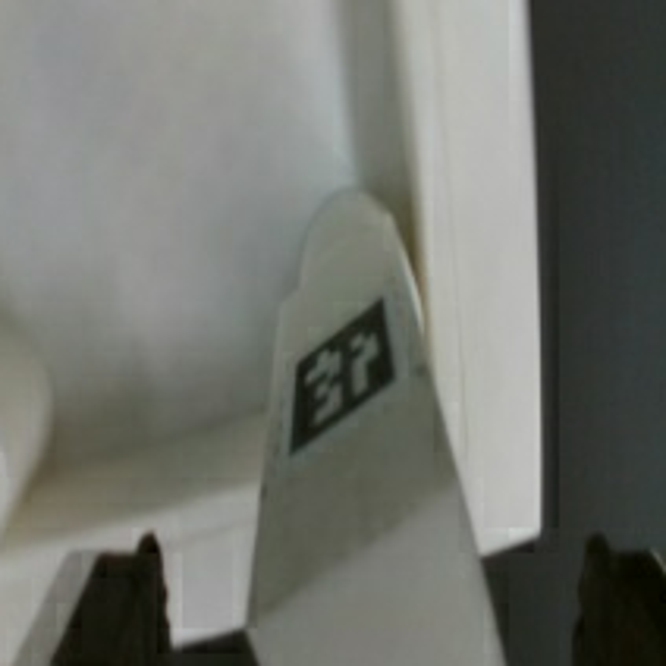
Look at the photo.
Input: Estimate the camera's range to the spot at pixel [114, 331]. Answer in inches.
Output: The spot at pixel [114, 331] sits about 6.3 inches away.
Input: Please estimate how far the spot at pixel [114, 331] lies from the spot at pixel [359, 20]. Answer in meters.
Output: 0.094 meters or so.
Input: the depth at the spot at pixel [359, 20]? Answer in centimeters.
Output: Around 14.0 centimeters.
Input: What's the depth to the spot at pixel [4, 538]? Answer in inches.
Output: Depth: 6.0 inches.
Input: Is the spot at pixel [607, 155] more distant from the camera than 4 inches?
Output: yes
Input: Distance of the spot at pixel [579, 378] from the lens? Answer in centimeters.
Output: Estimated at 16.8 centimeters.
